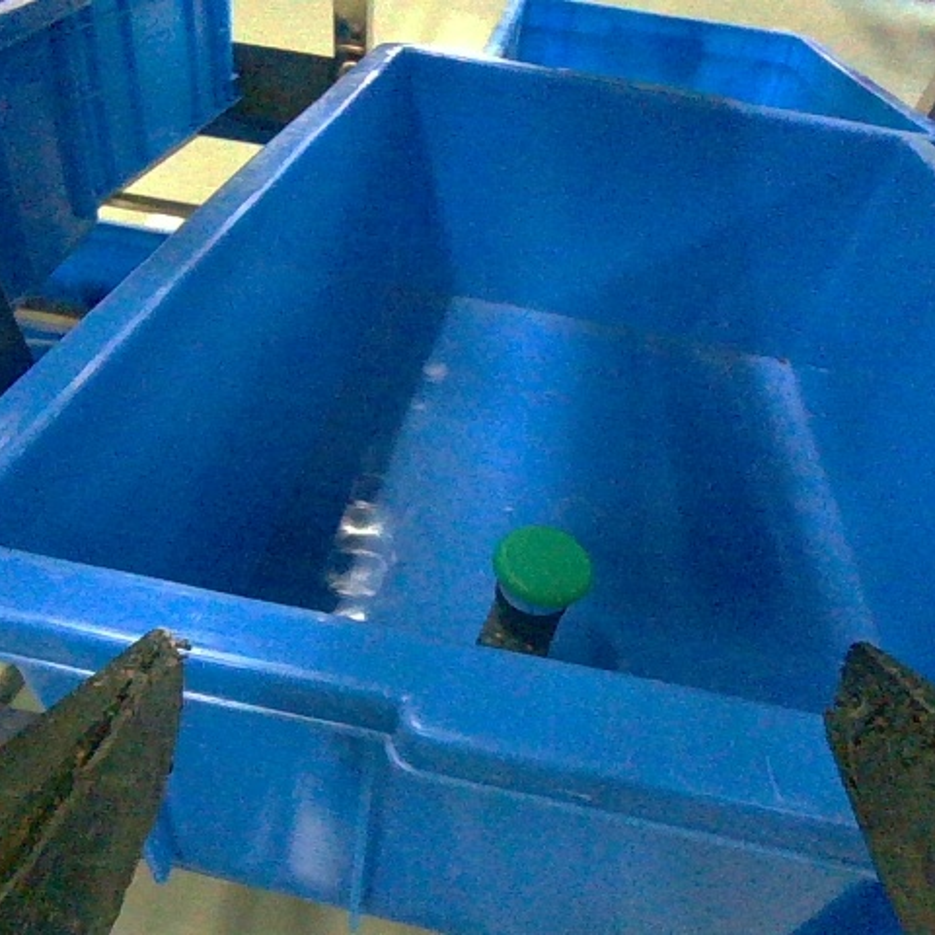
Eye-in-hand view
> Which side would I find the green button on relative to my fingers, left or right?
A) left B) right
B
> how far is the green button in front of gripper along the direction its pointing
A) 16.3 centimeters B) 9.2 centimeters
A
